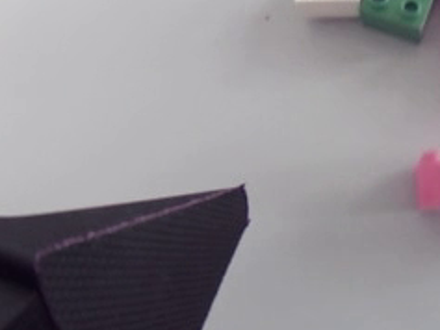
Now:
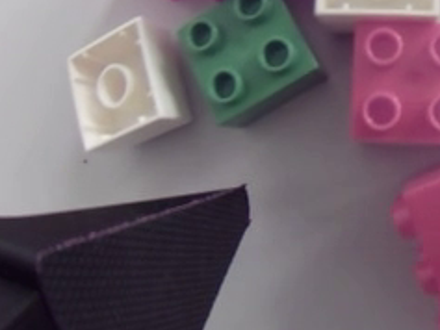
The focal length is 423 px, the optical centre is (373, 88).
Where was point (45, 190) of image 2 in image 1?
[221, 26]
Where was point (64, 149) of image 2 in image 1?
[253, 6]
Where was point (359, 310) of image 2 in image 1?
[416, 163]
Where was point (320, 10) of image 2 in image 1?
out of view
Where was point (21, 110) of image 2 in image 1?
out of view
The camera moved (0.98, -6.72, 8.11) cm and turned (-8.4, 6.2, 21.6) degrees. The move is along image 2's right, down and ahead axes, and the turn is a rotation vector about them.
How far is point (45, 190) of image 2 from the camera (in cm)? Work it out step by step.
Same point in image 1: (221, 26)
Lens distortion: too large to triangulate
Estimated depth ≈ 12.6 cm
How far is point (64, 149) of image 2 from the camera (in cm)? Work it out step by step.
Same point in image 1: (253, 6)
Lens distortion: too large to triangulate
Estimated depth ≈ 12.8 cm
